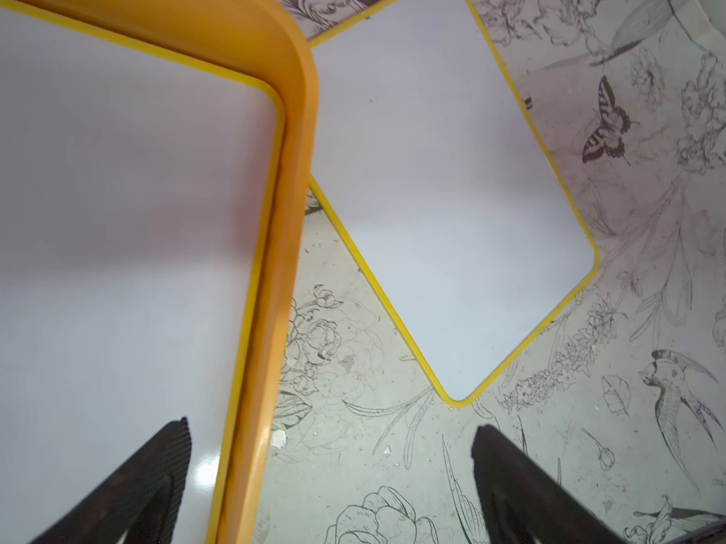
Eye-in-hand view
Measured from the fingertips, the whiteboard at [441, 187] is 23 centimetres away.
